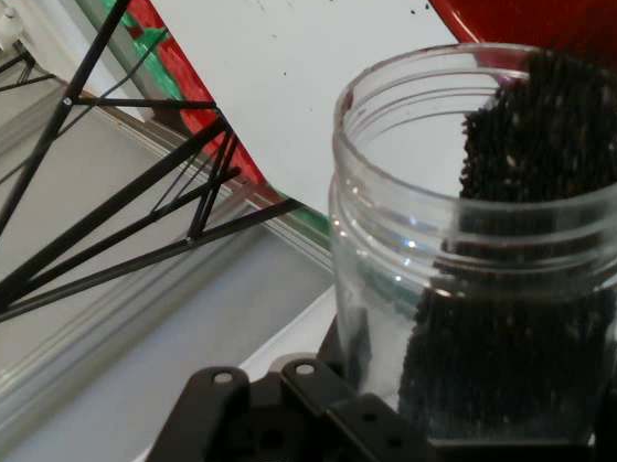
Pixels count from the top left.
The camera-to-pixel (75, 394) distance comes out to 3.4 feet.
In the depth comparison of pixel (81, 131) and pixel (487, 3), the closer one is pixel (487, 3).
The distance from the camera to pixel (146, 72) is 4.0 feet.
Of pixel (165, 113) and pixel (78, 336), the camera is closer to pixel (78, 336).
